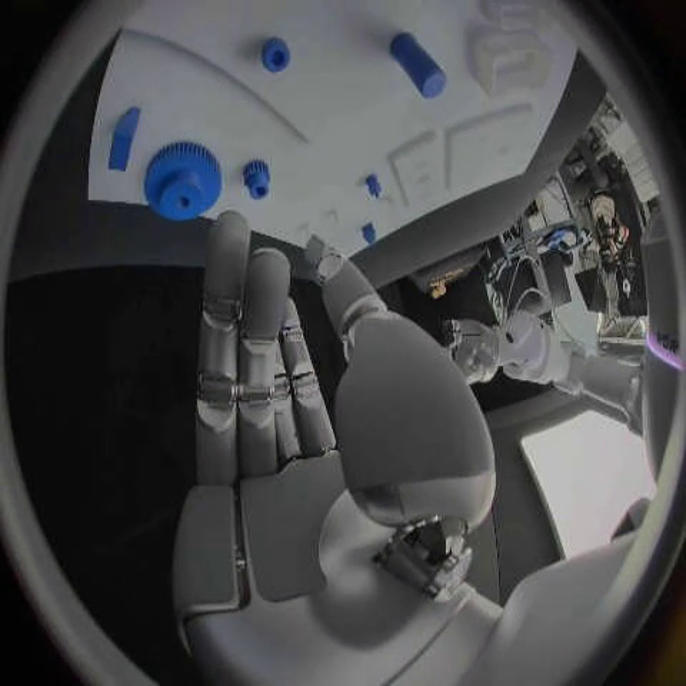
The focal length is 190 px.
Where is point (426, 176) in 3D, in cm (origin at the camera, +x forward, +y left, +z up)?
(18.4, -10.7, 16.0)

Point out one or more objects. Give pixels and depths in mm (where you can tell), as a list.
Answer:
- large gear [182,179]
- small gear [257,179]: 119 mm

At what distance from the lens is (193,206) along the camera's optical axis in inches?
4.15

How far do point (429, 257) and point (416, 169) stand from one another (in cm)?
45.0

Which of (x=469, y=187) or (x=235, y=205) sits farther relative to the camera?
(x=469, y=187)

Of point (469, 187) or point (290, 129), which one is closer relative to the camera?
point (290, 129)

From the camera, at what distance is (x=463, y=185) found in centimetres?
21.3

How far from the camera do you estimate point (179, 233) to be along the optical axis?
0.150 meters

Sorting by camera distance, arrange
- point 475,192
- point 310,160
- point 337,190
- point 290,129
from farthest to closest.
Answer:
point 475,192 > point 337,190 > point 310,160 > point 290,129

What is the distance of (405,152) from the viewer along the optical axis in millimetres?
148

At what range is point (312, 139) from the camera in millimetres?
118

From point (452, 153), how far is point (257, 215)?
0.224 m

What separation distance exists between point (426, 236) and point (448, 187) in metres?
0.186

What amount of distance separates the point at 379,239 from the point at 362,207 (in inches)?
5.16

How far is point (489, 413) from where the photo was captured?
2.174m

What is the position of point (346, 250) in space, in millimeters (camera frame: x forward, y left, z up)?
(335, -16, 134)

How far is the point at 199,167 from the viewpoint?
0.294 feet

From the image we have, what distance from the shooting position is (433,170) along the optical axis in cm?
17.6
